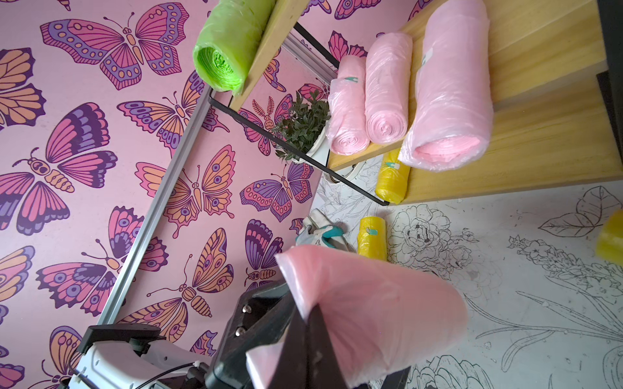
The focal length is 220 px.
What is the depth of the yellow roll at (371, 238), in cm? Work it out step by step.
Real span ≈ 5.2 cm
Opposite edges: (357, 239), (386, 238)
Span in pixels = sqrt((386 - 357)^2 + (239 - 238)^2) = 29 px
Distance from the camera = focal length * real span / span in pixels = 220 * 5.2 / 29 = 39.4 cm
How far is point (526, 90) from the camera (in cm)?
16.8
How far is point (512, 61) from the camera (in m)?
0.18
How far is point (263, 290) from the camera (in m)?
0.17
